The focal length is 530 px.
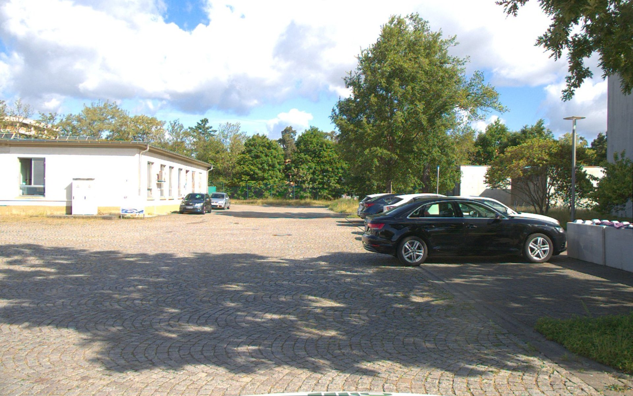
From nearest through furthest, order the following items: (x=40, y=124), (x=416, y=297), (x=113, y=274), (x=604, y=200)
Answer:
1. (x=416, y=297)
2. (x=113, y=274)
3. (x=604, y=200)
4. (x=40, y=124)

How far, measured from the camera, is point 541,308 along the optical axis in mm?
7332

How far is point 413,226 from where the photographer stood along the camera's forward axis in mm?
11685

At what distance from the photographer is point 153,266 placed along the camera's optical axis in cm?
1323

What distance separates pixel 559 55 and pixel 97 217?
1144 inches

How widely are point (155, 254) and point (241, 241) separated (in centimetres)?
373

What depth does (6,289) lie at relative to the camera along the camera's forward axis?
9.75 m

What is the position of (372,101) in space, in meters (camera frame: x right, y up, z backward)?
(2.89, 5.02, -30.16)

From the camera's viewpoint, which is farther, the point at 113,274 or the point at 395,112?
the point at 395,112

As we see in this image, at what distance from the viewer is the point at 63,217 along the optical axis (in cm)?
3139

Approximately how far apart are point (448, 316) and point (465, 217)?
17.6 feet

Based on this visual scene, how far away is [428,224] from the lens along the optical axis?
11.7 meters

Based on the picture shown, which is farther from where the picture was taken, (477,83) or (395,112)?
(477,83)

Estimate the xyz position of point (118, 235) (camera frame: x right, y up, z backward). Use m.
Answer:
(-8.39, -1.60, -21.97)

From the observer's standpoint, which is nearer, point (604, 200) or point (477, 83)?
point (604, 200)

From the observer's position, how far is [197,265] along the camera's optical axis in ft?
43.1

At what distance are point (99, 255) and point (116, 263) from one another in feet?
7.12

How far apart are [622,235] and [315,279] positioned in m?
6.21

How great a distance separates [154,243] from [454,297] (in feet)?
42.8

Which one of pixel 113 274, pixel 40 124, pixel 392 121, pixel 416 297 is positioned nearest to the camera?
pixel 416 297

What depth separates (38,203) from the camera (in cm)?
3134

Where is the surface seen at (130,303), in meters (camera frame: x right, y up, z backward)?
(-2.93, -1.59, -8.14)

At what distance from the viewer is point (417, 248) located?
38.4 ft
